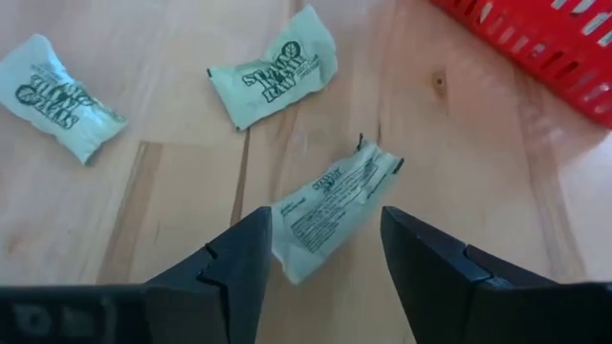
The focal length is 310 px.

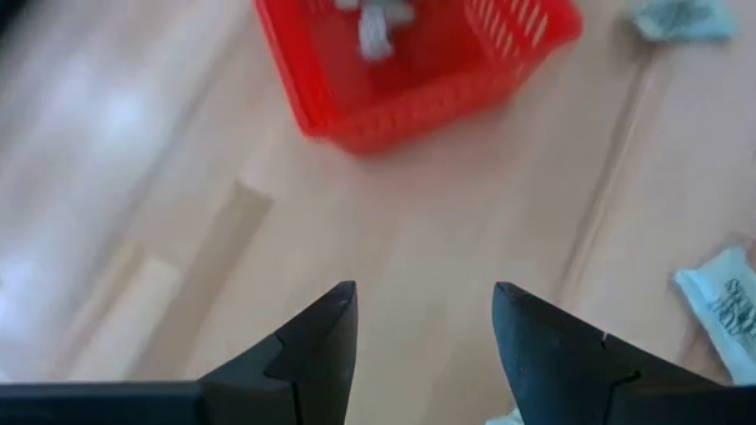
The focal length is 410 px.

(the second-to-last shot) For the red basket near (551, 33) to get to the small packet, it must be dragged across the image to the left.
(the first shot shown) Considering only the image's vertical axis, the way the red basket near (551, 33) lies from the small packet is up.
